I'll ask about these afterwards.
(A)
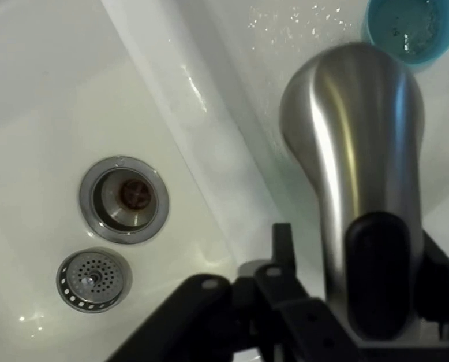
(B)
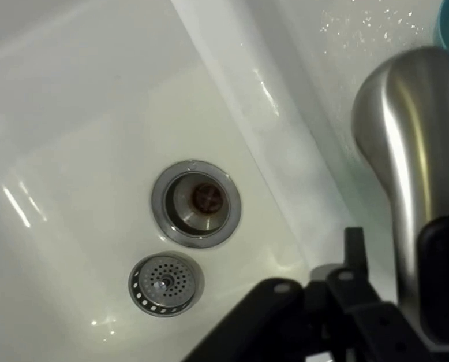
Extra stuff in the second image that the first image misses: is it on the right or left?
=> left
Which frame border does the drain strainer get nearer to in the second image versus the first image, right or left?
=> right
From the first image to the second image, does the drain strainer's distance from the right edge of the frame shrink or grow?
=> shrink
